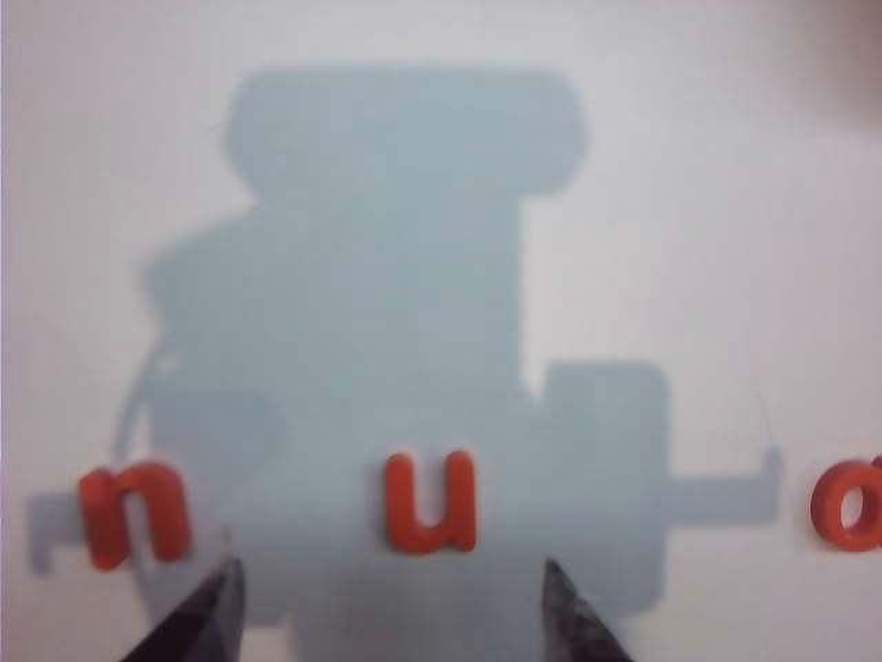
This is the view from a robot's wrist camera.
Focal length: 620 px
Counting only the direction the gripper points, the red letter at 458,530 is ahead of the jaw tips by 4.4 cm.
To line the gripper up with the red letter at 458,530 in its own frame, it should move 1.0 cm right and 4.1 cm down.
